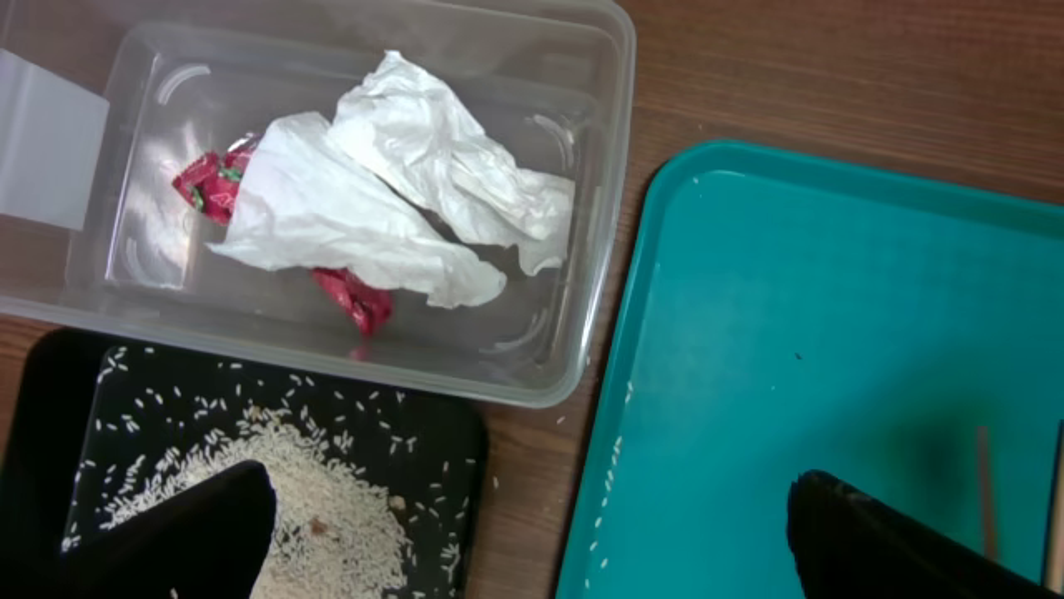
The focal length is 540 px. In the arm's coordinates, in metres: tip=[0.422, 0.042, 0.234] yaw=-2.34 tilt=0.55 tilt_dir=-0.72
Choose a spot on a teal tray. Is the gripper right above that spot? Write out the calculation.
Teal tray: at (840, 325)
Spot straight below the gripper: (539, 409)
Offset right in the image: about 0.180 m
Offset up in the image: about 0.042 m
Image right, in the arm's axes = (cos(yaw), sin(yaw)) = (cos(-2.34), sin(-2.34)) = (-0.696, -0.718)
Image up, in the arm's axes = (-sin(yaw), cos(yaw)) = (0.718, -0.696)
Move = offset right * image right + offset up * image up = 0.180 * (-0.696, -0.718) + 0.042 * (0.718, -0.696) = (-0.095, -0.158) m
New position = tip + move = (0.422, 0.042) + (-0.095, -0.158) = (0.327, -0.116) m
Length of the move = sqrt((-0.095)^2 + (-0.158)^2) = 0.184 m
Lined up (within 0.02 m)? 0.184 >= 0.02, so no
